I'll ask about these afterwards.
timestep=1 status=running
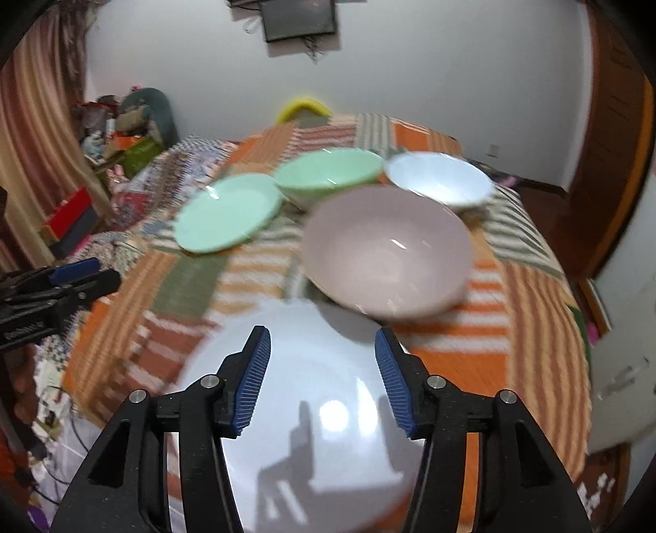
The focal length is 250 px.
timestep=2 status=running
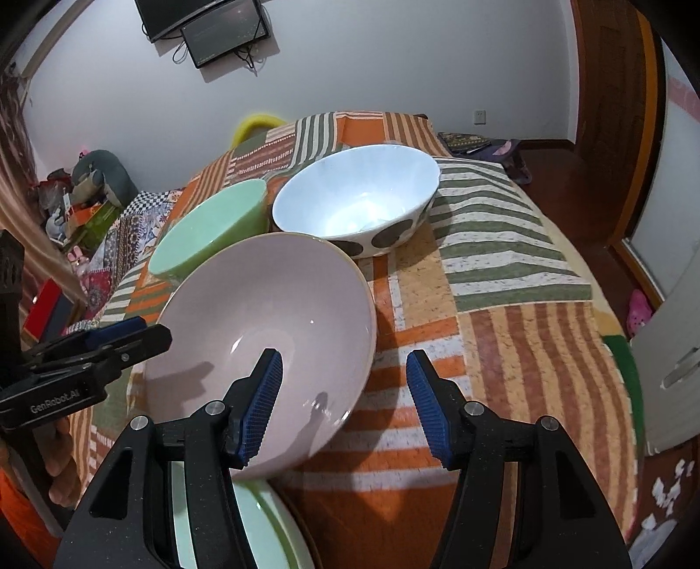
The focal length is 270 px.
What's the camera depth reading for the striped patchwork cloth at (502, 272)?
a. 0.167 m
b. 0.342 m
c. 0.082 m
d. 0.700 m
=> a. 0.167 m
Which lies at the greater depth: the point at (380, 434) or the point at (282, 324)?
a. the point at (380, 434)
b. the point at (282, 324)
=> b. the point at (282, 324)
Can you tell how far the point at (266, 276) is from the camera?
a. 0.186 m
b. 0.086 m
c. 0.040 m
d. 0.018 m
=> a. 0.186 m
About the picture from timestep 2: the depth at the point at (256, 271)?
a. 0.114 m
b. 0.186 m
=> b. 0.186 m
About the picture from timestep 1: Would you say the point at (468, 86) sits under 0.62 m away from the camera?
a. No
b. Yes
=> a. No
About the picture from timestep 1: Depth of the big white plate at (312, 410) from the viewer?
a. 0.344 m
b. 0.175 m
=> b. 0.175 m
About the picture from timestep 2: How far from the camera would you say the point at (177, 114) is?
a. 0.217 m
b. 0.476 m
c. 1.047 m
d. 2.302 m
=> c. 1.047 m
